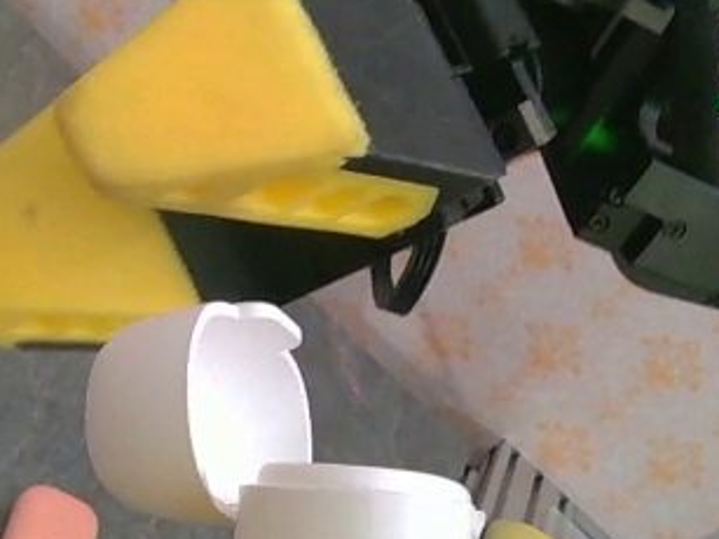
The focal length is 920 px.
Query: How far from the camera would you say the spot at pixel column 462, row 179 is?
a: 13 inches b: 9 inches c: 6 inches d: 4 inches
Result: c
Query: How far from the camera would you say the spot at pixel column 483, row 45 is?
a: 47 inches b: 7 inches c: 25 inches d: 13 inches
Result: b
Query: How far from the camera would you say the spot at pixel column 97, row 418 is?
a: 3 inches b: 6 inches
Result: a
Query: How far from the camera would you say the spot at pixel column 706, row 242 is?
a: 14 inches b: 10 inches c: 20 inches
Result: b
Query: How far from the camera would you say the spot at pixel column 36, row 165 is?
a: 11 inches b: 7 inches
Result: b
